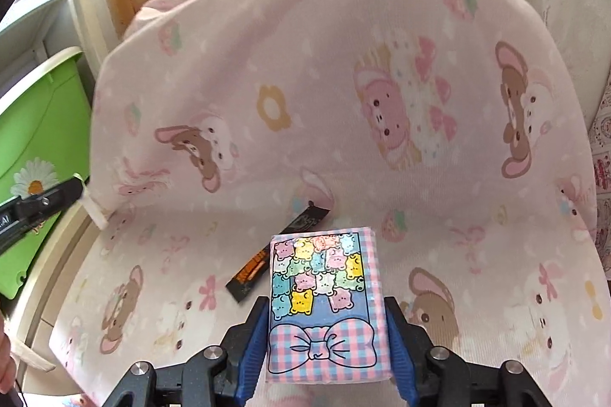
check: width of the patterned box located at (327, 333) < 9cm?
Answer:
Yes.
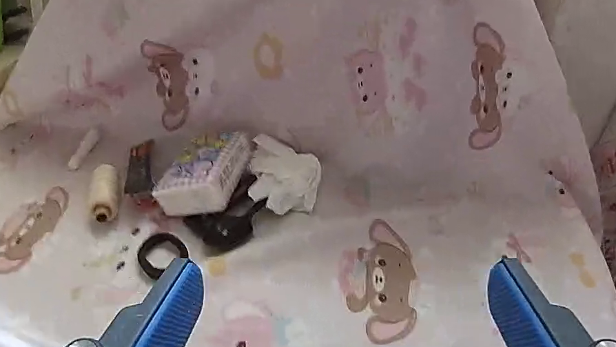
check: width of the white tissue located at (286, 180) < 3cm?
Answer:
No.
